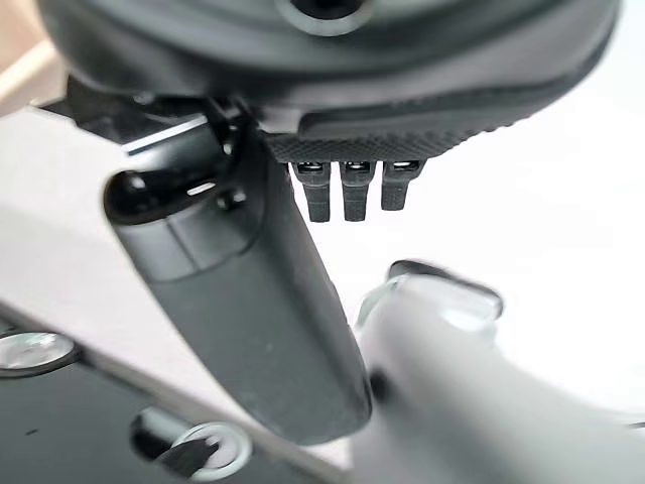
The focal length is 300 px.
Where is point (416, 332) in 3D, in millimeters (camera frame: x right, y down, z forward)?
(51, 44, 163)

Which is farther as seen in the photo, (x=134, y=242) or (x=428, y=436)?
(x=428, y=436)

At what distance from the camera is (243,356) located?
0.070 metres

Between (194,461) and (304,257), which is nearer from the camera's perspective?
(304,257)

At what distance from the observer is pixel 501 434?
110 mm

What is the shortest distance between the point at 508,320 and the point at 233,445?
567 millimetres

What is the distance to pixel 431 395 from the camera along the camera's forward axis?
0.130 m

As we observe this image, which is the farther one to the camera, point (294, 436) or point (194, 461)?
point (194, 461)

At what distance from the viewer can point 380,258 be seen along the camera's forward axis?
1.802 feet

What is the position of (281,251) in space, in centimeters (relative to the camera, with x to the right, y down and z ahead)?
(-0.8, 0.0, 6.4)

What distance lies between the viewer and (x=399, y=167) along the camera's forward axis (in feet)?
0.420

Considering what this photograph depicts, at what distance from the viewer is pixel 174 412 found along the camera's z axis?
648 mm

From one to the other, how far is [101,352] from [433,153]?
2.861 ft

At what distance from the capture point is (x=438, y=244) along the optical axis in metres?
0.527

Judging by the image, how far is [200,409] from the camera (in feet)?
2.153

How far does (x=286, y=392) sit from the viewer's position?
0.080m

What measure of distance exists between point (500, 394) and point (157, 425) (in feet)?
2.285

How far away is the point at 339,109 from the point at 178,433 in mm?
728

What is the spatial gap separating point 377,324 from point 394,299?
0.034m

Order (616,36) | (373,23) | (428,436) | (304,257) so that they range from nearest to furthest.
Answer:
(373,23) < (304,257) < (428,436) < (616,36)

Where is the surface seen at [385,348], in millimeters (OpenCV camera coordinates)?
(34, 52, 162)

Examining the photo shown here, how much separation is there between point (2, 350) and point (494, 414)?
1005mm

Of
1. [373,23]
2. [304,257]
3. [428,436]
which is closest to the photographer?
[373,23]
